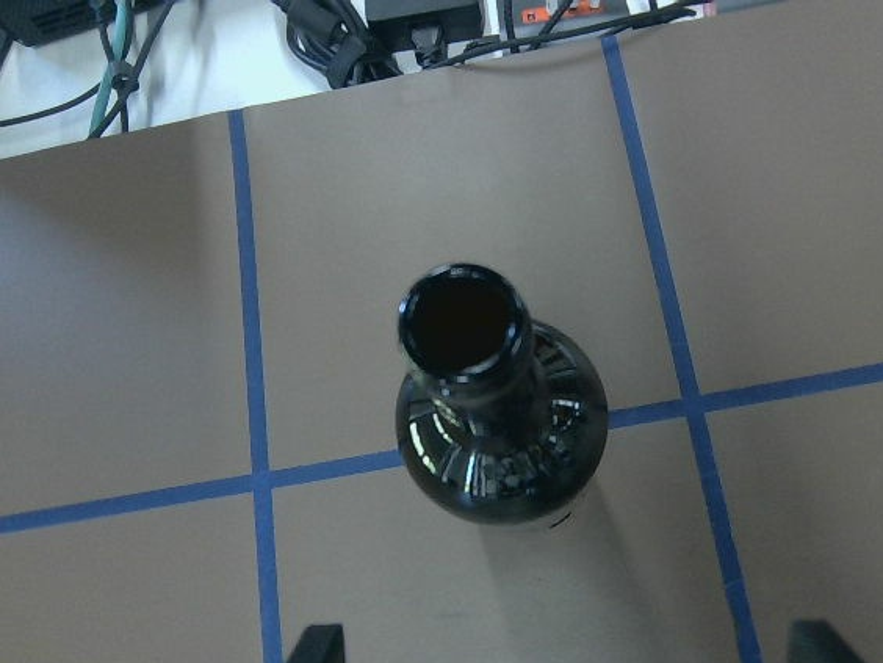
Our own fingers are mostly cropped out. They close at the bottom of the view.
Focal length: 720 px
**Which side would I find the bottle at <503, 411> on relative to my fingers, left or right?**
Left.

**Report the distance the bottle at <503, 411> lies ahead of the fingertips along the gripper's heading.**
The bottle at <503, 411>: 0.9 inches.

